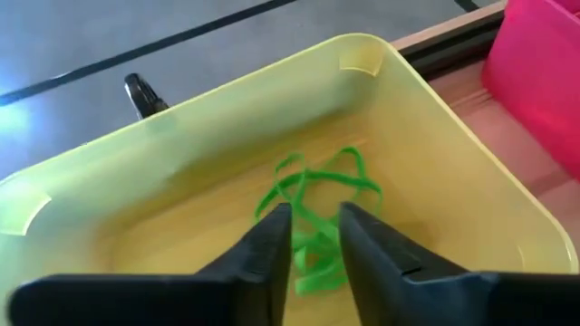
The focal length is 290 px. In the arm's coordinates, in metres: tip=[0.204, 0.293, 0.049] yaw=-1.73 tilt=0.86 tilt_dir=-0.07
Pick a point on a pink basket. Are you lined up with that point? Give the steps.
Pink basket: pixel (532, 64)
Where the gripper would land if lowered straight down: (322, 250)
Error right in the picture: about 0.118 m
Error up in the picture: about 0.086 m
Picture right, in the arm's axes = (cos(yaw), sin(yaw)) = (cos(-1.73), sin(-1.73)) = (-0.159, -0.987)
Picture up, in the arm's axes = (-sin(yaw), cos(yaw)) = (0.987, -0.159)
Move = error right * picture right + error up * picture up = 0.118 * (-0.159, -0.987) + 0.086 * (0.987, -0.159) = (0.066, -0.130) m
Goal = tip + move = (0.204, 0.293) + (0.066, -0.130) = (0.270, 0.163) m
Distance to move = sqrt(0.066^2 + (-0.130)^2) = 0.146 m
Lined up (within 0.02 m)? 0.146 >= 0.02, so no
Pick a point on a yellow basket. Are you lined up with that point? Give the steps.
Yellow basket: pixel (136, 205)
Where the gripper would land if lowered straight down: (322, 250)
Error right in the picture: about -0.101 m
Error up in the picture: about 0.024 m
Picture right, in the arm's axes = (cos(yaw), sin(yaw)) = (cos(-1.73), sin(-1.73)) = (-0.159, -0.987)
Picture up, in the arm's axes = (-sin(yaw), cos(yaw)) = (0.987, -0.159)
Move = error right * picture right + error up * picture up = -0.101 * (-0.159, -0.987) + 0.024 * (0.987, -0.159) = (0.040, 0.096) m
Goal = tip + move = (0.204, 0.293) + (0.040, 0.096) = (0.244, 0.389) m
Distance to move = sqrt(0.040^2 + 0.096^2) = 0.104 m
Lined up (within 0.02 m)? 0.104 >= 0.02, so no
